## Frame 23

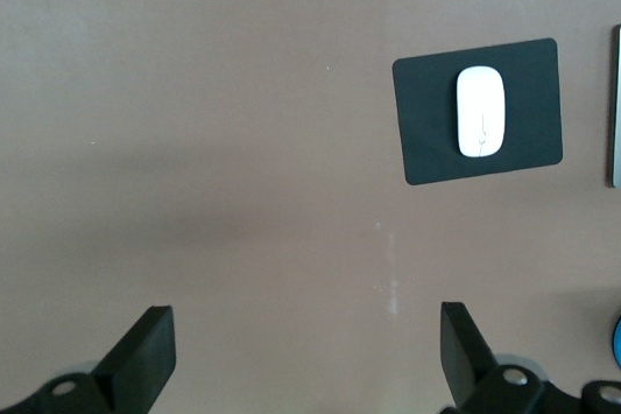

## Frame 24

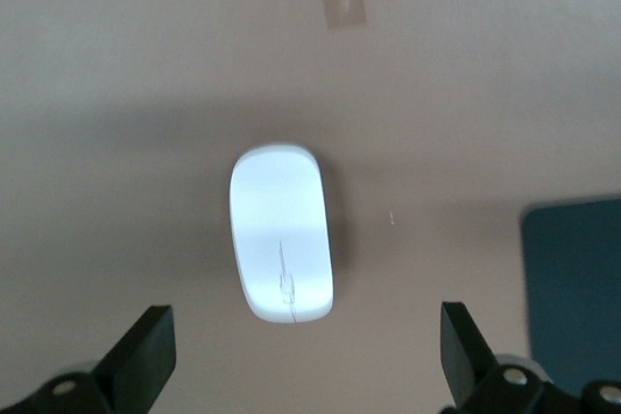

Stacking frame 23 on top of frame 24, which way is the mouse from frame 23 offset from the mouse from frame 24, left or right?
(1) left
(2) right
(2) right
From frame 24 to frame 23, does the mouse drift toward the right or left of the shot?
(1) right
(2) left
(1) right
